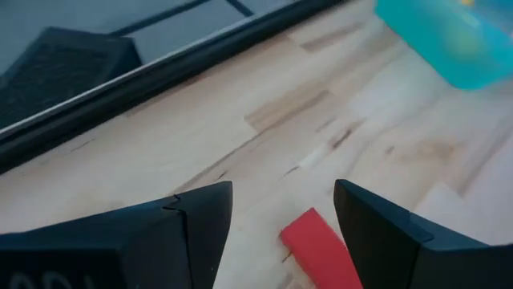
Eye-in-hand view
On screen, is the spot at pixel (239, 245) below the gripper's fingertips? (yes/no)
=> yes
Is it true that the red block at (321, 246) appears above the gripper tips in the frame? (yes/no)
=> no
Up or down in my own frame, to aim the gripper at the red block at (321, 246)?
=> down
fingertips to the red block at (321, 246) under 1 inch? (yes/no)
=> no
